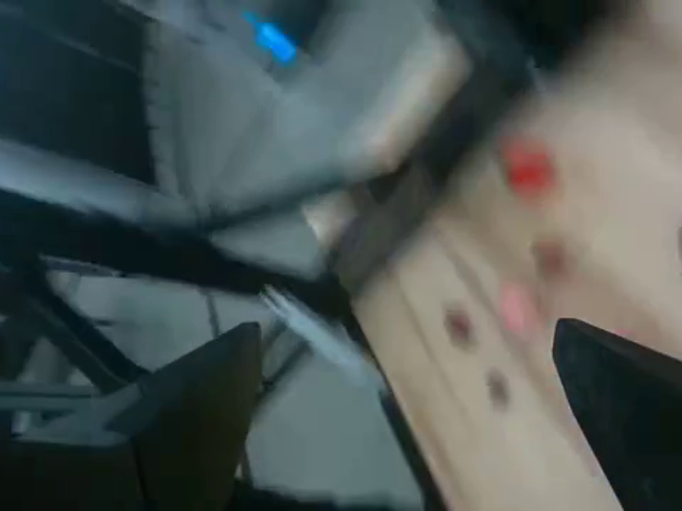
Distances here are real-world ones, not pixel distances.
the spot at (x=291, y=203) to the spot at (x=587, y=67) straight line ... 0.294 m.
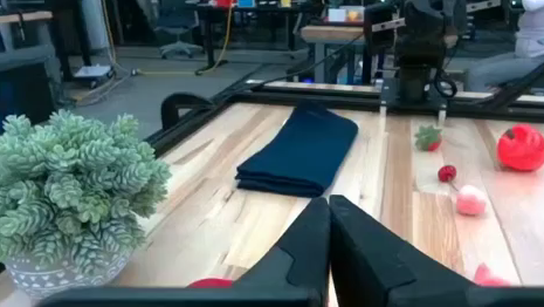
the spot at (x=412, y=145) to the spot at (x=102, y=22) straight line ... 4.391 m.
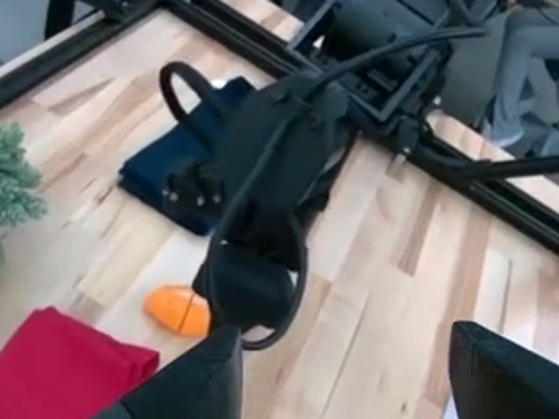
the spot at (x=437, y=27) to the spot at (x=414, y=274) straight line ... 0.412 m.
